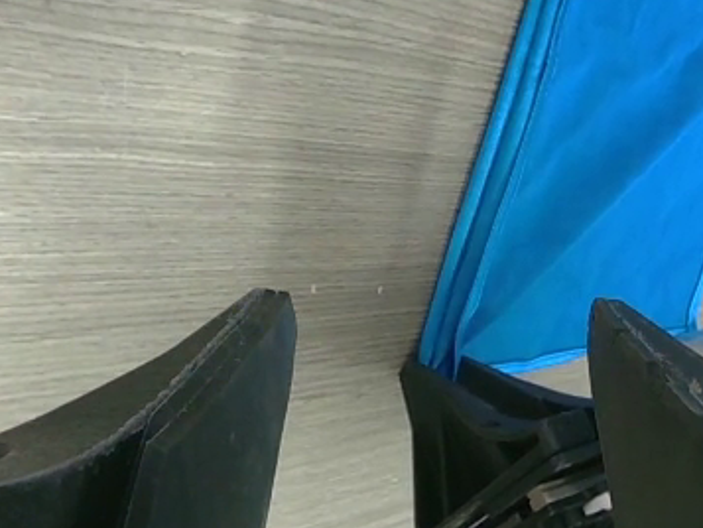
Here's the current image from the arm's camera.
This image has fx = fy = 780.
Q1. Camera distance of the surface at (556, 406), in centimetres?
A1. About 32.2 centimetres from the camera.

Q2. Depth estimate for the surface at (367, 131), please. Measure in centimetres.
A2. About 29.5 centimetres.

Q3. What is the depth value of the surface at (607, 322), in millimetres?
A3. Approximately 127 millimetres.

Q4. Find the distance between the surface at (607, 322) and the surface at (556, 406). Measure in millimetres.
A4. I get 206 millimetres.

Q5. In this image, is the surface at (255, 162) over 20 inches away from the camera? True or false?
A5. False

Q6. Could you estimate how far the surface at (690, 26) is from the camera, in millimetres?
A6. Its depth is about 364 millimetres.

